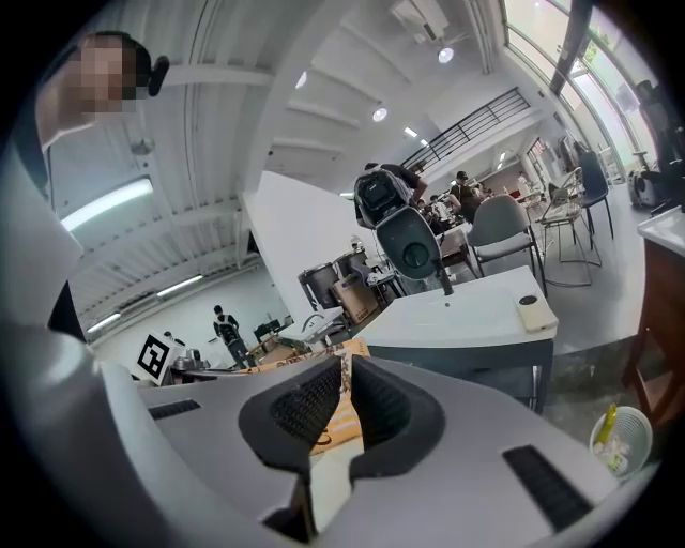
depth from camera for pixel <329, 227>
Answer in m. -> Along the camera's viewing axis, pixel <329, 227> is 3.296 metres out.
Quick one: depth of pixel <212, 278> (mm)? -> From the viewpoint of this photo, pixel <212, 278> is 3715 millimetres away.
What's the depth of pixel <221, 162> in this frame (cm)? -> The z-distance from the camera to pixel <221, 162> is 143.5 centimetres.
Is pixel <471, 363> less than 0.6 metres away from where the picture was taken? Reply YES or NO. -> YES
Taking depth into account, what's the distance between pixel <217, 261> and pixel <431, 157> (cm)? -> Pixel <217, 261> and pixel <431, 157> are 751.7 centimetres apart.
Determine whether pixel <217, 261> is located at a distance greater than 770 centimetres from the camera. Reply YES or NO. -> NO
